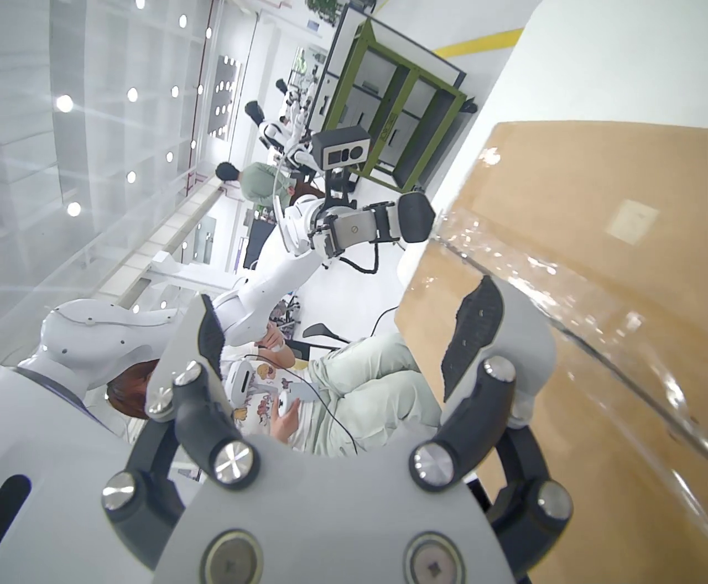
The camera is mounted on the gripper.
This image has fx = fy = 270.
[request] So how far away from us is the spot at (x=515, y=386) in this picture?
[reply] ~0.067 m
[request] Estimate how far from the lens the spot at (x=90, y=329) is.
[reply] ~0.366 m
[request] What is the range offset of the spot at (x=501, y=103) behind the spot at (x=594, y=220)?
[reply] ~0.299 m
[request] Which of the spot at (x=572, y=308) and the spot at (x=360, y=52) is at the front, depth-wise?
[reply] The spot at (x=572, y=308)
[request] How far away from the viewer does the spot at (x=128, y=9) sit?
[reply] ~3.346 m
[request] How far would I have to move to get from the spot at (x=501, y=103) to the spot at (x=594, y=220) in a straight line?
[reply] ~0.432 m
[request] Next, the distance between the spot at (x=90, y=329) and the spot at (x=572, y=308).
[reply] ~0.547 m
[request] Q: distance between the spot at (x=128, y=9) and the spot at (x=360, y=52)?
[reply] ~4.735 m
